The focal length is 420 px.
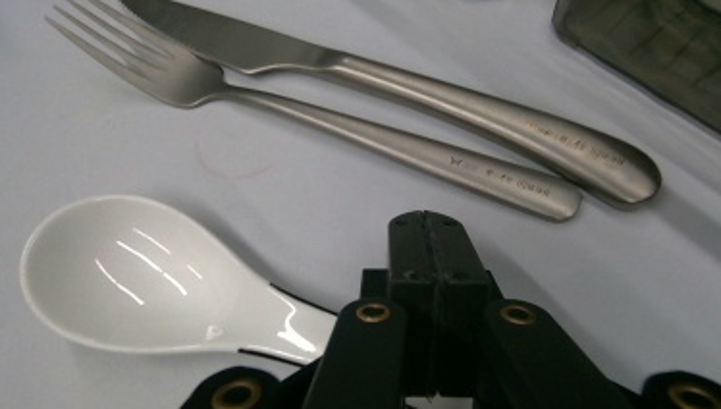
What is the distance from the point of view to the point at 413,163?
0.421 ft

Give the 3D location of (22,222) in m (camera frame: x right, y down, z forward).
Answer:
(-0.120, 0.007, 0.153)

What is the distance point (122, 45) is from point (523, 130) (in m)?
0.17

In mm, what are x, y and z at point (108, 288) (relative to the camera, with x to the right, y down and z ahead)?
(-71, 24, 121)

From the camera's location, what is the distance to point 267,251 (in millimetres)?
128

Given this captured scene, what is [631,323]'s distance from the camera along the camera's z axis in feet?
0.32

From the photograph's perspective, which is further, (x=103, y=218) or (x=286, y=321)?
(x=103, y=218)

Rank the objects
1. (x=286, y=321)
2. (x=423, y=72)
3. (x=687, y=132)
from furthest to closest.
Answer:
(x=423, y=72)
(x=687, y=132)
(x=286, y=321)

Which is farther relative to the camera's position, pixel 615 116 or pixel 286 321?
pixel 615 116

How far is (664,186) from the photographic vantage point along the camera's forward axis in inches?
4.41

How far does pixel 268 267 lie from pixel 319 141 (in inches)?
1.77

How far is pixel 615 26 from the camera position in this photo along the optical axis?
0.12m

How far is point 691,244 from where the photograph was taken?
10.4cm

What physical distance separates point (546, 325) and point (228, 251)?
0.09m

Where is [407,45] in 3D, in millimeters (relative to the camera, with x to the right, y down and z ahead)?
(17, -57, 152)

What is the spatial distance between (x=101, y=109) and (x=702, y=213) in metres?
0.21

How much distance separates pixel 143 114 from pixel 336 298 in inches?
4.26

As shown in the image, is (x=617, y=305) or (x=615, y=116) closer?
(x=617, y=305)

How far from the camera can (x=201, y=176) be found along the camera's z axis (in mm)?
145

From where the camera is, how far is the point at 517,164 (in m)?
0.12

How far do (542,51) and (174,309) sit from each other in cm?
14.2

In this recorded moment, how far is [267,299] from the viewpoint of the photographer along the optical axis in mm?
115

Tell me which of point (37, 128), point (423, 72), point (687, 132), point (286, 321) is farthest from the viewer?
point (37, 128)
